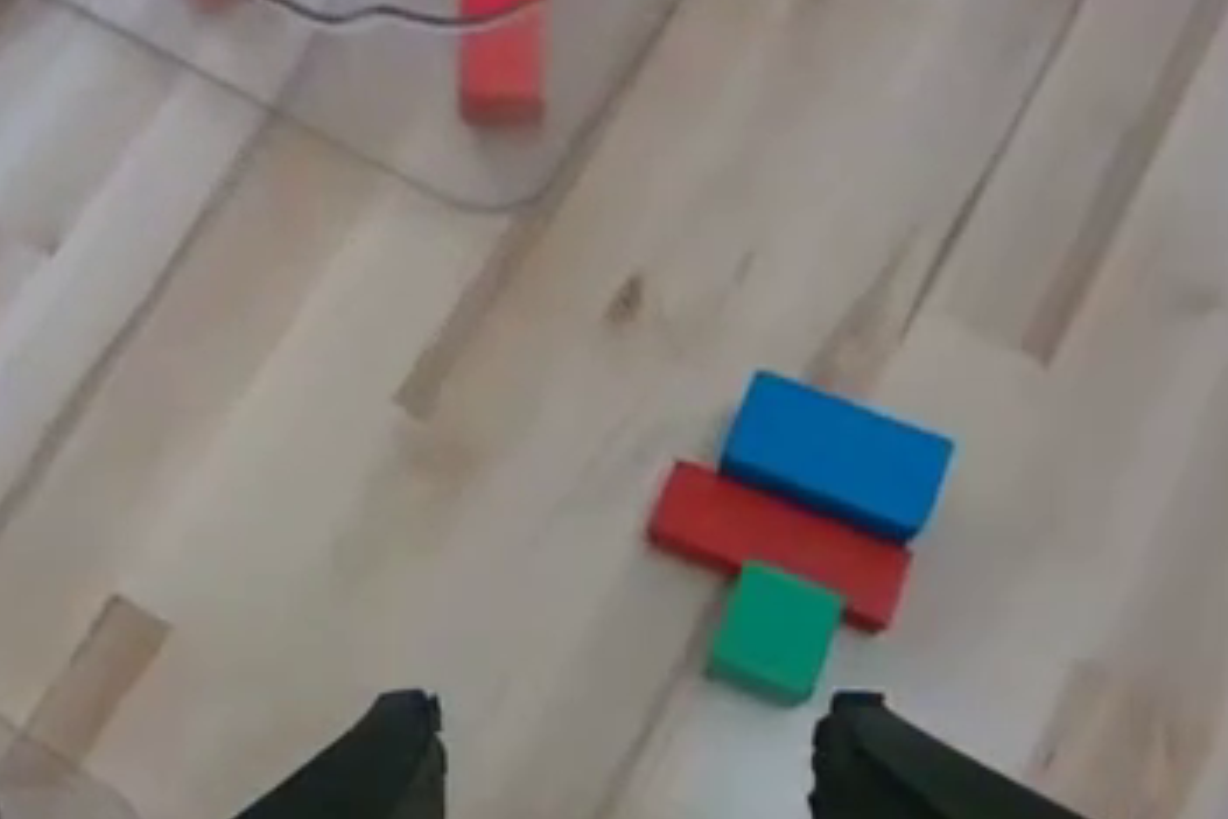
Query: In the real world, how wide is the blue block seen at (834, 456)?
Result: Around 3.3 cm.
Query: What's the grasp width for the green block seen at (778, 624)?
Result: Around 2.9 cm.
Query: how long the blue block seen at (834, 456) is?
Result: Around 5.9 cm.
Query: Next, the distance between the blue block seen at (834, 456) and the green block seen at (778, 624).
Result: Around 5.1 cm.
